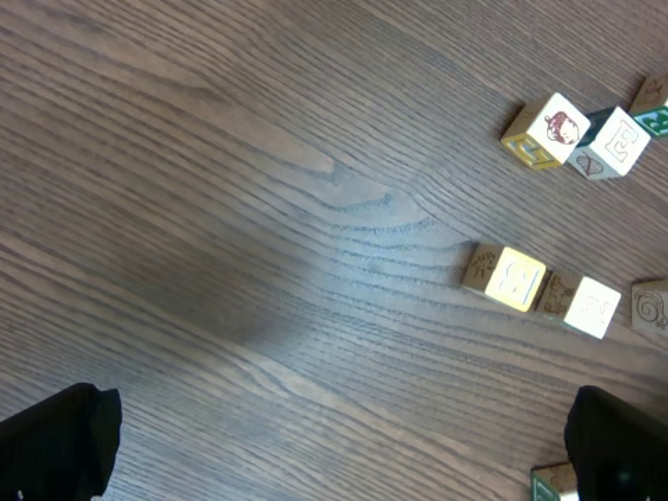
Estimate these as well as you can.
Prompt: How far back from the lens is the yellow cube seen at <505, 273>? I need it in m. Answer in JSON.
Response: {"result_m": 0.260}

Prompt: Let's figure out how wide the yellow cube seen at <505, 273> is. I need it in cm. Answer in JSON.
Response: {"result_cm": 4.1}

